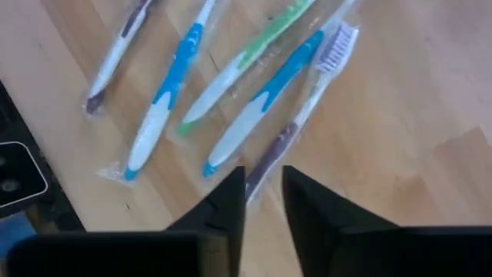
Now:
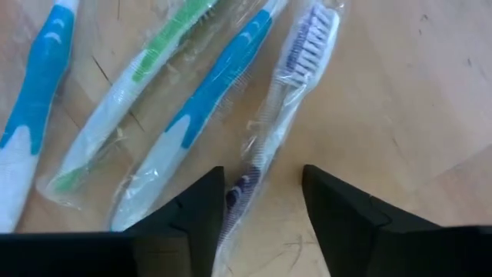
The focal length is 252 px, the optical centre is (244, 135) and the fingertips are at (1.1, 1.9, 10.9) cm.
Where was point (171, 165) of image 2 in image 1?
[252, 123]
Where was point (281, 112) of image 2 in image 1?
[315, 89]
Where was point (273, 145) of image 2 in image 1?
[308, 110]
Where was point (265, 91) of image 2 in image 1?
[306, 75]
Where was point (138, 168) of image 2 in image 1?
[232, 123]
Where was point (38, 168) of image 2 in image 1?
[169, 119]
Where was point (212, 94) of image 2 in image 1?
[283, 79]
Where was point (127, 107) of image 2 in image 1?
[230, 84]
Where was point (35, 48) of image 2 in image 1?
[180, 47]
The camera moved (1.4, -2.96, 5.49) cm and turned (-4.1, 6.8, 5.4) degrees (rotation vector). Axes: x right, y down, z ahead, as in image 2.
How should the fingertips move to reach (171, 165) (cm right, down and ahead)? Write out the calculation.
Match in image 1: (252, 123)
Lens distortion: small
With the camera's turn undone = (252, 123) rotated by (4.1, -6.8, -5.4) degrees = (220, 105)
Shift in y = 105 − 165 = -60 px
Pixels from centre = 105 − 135 = -30 px
Depth = (focal length × move down − pixels from centre × move ahead) / shift = (252 × (-2.96) − (-30) × 5.49) / (-60) = (-745.92 − (-164.7)) / (-60) = -581.22 / (-60) = 9.7 cm
Right of the camera = (x − centre x) × depth / focal length = (171 − 244) × 9.7 / 252 = -2.8 cm
Down from the camera = (y − centre y) × depth / focal length = (165 − 135) × 9.7 / 252 = 1.2 cm
From the fingertips = (right, down, depth) − fingertips = (-2.8, 1.2, 9.7) − (1.1, 1.9, 10.9) = (-3.9, -0.7, -1.2) cm
Between the fingers? maybe
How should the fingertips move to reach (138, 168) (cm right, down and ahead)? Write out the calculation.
Match in image 1: (232, 123)
Lens distortion: small
With the camera's turn undone = (232, 123) rotated by (4.1, -6.8, -5.4) degrees = (200, 107)
Shift in x = 200 − 138 = 62 px
Pixels from centre = 200 − 244 = -44 px
Depth = (focal length × move right − pixels from centre × move ahead) / shift = (252 × 1.4 − (-44) × 5.49) / 62 = (352.8 − (-241.56)) / 62 = 594.36 / 62 = 9.6 cm
Right of the camera = (x − centre x) × depth / focal length = (138 − 244) × 9.6 / 252 = -4.0 cm
Down from the camera = (y − centre y) × depth / focal length = (168 − 135) × 9.6 / 252 = 1.3 cm
From the fingertips = (right, down, depth) − fingertips = (-4.0, 1.3, 9.6) − (1.1, 1.9, 10.9) = (-5.1, -0.6, -1.3) cm
Between the fingers? no
